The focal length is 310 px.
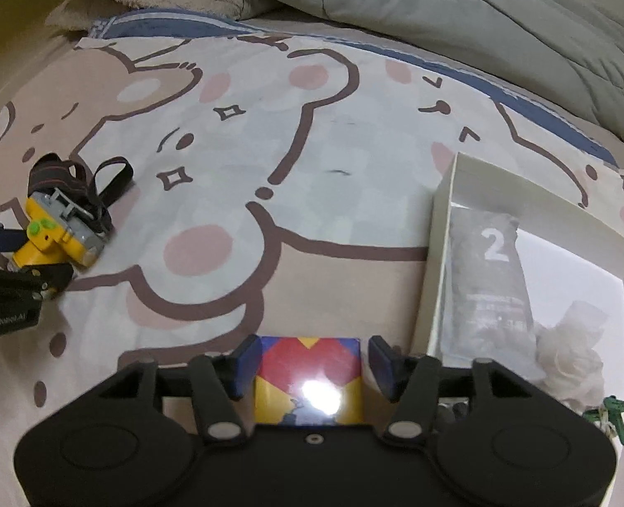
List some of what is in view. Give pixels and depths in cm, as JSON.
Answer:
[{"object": "white flower", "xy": [567, 359], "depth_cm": 14.3}, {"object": "white open box", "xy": [443, 235], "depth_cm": 17.4}]

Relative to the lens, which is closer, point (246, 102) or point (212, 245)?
point (212, 245)

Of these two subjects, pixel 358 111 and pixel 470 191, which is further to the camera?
pixel 358 111

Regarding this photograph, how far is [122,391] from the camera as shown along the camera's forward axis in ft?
0.227

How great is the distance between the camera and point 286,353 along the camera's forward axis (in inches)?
5.49

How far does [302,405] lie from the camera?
5.00 inches

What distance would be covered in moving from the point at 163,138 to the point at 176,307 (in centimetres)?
18.3

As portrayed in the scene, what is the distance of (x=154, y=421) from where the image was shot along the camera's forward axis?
0.052m

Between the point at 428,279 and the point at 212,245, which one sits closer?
the point at 428,279

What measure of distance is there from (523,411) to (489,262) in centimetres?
16.0

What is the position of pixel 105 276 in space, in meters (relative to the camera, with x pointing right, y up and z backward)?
(-0.153, -0.016, -0.191)

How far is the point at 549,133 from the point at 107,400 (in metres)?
0.484

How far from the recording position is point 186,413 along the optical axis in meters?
0.141

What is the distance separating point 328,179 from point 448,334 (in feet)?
0.486

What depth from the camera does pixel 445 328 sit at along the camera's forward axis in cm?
17.4

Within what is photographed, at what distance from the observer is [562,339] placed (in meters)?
0.150

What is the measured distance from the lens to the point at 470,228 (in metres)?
0.207

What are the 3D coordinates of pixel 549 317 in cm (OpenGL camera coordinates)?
(19.2, -5.0, -19.1)
